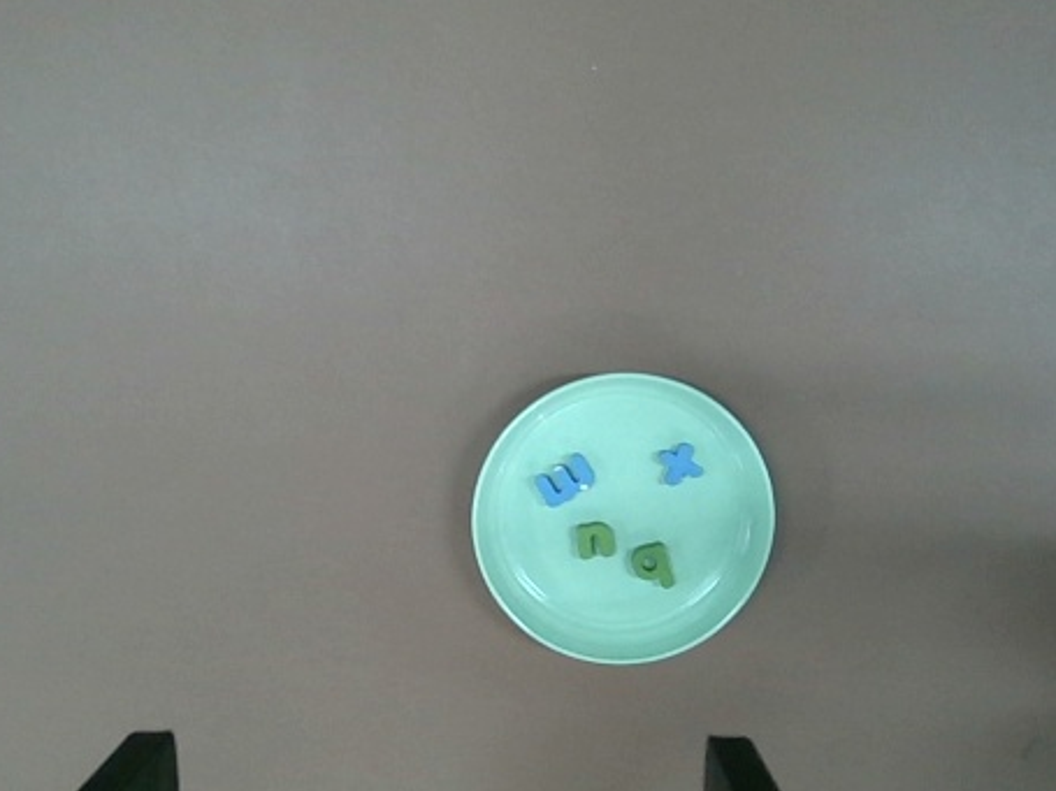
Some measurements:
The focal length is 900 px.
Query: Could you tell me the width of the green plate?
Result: 20.0 centimetres
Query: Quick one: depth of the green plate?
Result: 61.9 centimetres
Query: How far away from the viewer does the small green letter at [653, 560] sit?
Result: 61.8 centimetres
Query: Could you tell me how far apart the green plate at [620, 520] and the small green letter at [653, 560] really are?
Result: 3.5 centimetres
